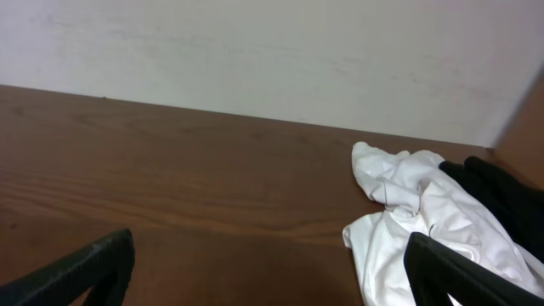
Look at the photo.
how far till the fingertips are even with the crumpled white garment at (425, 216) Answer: About 20.9 cm.
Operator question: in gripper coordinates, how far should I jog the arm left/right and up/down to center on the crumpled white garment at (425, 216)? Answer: It's 19.4 cm right and 14.5 cm down in the gripper's frame.
